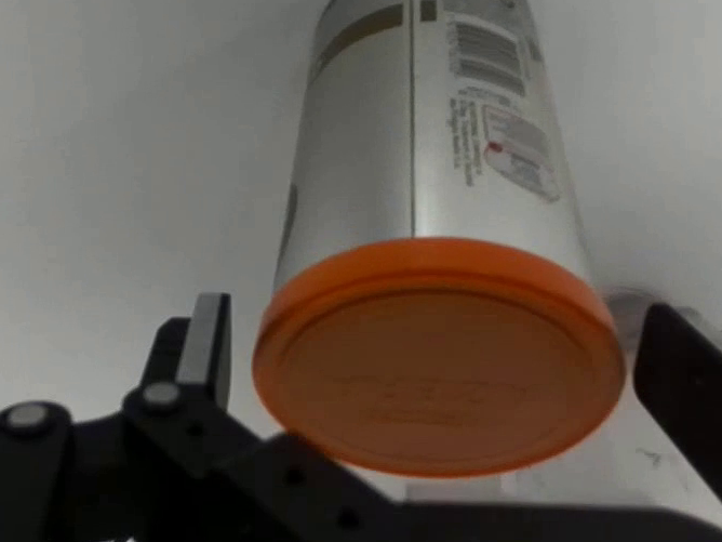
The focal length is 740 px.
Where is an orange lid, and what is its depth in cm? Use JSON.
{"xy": [438, 358], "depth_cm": 14.5}
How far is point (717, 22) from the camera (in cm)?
22.8
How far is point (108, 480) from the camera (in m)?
0.114
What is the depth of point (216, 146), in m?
0.292
